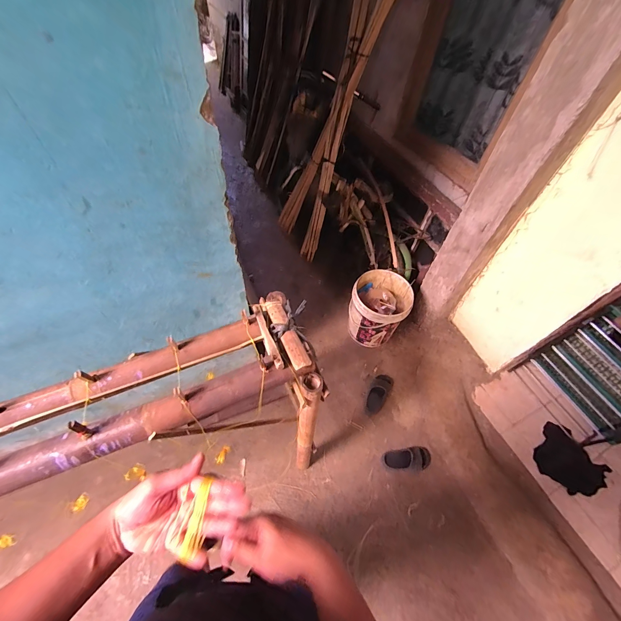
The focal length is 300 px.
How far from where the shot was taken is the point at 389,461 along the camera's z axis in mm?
1422

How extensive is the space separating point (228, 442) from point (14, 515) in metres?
0.898

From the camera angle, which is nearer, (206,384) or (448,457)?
(206,384)

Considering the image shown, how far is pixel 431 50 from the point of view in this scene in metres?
1.469

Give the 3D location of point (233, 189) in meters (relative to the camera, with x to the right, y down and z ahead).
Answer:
(-0.699, -1.096, 2.700)

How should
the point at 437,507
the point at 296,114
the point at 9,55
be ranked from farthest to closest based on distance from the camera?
the point at 296,114
the point at 437,507
the point at 9,55

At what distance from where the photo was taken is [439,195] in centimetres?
153.3

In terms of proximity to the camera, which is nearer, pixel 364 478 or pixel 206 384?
pixel 206 384

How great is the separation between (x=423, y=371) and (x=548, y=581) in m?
0.953

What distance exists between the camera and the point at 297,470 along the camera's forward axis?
4.524 ft

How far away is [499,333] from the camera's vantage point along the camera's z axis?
1.565 metres

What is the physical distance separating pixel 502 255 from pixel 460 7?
1.107 metres

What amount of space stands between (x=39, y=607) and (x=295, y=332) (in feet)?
1.803

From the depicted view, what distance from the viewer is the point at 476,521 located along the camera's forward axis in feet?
4.350

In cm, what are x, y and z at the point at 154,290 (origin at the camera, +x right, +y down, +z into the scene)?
(-46.2, -5.9, 88.7)

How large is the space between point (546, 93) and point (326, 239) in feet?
4.560

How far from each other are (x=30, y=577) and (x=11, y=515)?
4.705ft

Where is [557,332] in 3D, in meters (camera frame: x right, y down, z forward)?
(1.101, 0.098, 1.332)

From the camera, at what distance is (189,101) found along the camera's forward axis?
55.9cm

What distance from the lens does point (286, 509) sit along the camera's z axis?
51.16 inches

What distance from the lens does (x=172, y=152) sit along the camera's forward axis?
0.619 m

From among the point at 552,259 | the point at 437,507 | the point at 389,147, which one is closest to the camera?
the point at 552,259

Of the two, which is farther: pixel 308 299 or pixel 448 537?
pixel 308 299
